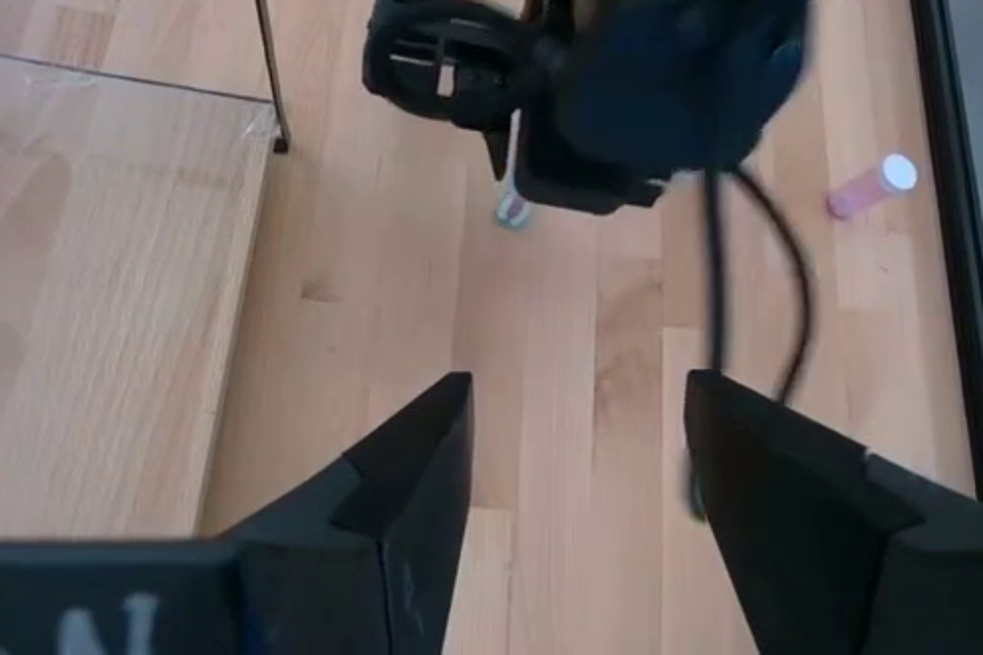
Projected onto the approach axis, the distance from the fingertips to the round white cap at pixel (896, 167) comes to 34.7 centimetres.
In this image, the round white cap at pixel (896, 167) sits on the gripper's right.
